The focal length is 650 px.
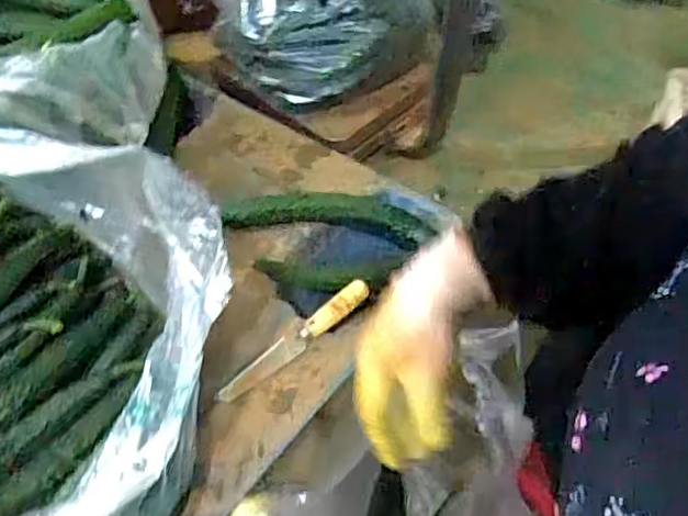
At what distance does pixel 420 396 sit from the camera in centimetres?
44.6

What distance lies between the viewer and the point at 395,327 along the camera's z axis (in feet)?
1.475

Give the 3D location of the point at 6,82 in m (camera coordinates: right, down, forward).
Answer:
(-0.358, -0.185, 0.663)

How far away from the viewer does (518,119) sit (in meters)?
1.278

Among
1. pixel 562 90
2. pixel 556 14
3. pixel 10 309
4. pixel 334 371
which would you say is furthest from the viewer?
pixel 556 14

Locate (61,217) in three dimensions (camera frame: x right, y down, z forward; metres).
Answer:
(-0.272, -0.039, 0.607)

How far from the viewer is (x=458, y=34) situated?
1.424 m

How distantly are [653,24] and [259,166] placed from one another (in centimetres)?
118.2

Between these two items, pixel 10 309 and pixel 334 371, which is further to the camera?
pixel 334 371

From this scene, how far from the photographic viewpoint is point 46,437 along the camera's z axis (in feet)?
1.806

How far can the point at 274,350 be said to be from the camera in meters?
0.693

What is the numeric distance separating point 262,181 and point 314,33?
316mm

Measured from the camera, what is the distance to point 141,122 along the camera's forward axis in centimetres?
77.5

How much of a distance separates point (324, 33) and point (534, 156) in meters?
0.452

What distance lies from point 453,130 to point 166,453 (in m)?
0.925

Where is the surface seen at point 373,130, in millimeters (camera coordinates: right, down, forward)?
(51, -222, 1128)

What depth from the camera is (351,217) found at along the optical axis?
0.816 metres

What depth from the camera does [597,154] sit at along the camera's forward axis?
1233 mm

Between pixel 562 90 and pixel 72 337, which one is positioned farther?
pixel 562 90

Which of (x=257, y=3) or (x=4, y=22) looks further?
(x=257, y=3)

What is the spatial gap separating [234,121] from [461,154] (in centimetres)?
44.1

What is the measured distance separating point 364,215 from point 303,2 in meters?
0.416

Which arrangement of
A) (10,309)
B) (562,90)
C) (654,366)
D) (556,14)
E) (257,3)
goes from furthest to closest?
(556,14), (562,90), (257,3), (10,309), (654,366)
